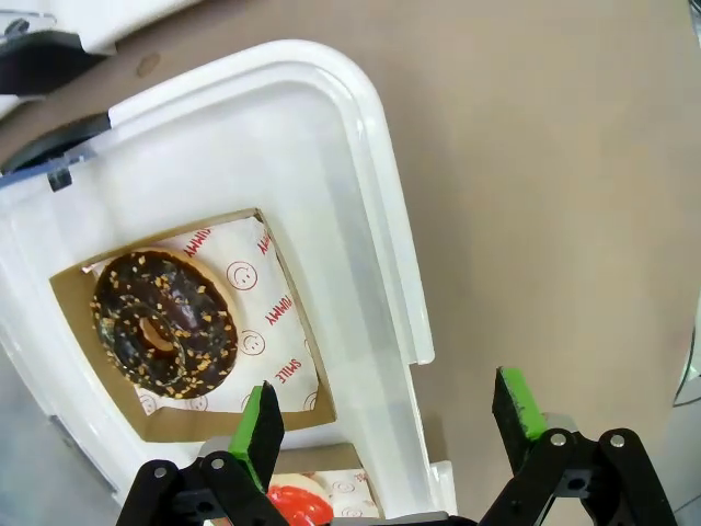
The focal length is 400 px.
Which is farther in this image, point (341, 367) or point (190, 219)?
point (341, 367)

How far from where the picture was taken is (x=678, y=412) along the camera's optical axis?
0.293 meters

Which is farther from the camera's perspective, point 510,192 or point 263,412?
point 510,192

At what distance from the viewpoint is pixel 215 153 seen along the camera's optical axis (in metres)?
0.188

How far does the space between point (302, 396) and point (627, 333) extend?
24.5 cm

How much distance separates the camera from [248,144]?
0.613 feet

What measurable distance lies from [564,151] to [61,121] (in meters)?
0.299

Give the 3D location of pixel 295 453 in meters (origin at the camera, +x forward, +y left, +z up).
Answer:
(0.258, 0.038, -0.131)

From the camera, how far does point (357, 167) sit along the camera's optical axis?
0.179m

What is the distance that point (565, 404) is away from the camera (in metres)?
0.271

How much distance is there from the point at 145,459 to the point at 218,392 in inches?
4.77

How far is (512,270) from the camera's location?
0.226 m

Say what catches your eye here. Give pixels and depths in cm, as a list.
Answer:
- chocolate nut-flecked donut (162,322): 19.2 cm

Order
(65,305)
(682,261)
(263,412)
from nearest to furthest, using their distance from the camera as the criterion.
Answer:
(263,412)
(65,305)
(682,261)

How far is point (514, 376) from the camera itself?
0.415ft

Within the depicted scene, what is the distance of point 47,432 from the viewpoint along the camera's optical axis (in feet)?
0.785

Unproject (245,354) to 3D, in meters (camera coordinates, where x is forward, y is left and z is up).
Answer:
(0.234, 0.064, -0.053)

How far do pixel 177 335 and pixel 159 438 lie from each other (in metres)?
0.102
